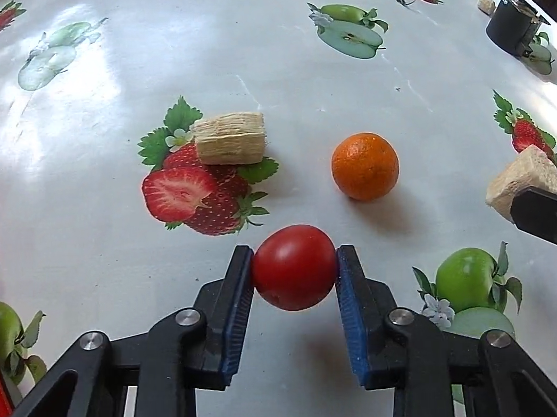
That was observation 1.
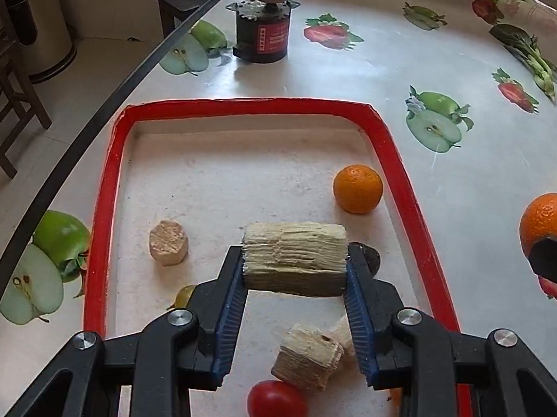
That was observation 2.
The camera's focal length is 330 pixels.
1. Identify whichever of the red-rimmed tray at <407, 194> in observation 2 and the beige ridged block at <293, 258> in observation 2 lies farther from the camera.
The red-rimmed tray.
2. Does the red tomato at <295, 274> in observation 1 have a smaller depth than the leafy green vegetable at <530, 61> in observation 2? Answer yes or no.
Yes.
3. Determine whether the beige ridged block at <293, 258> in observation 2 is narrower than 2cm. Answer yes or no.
No.
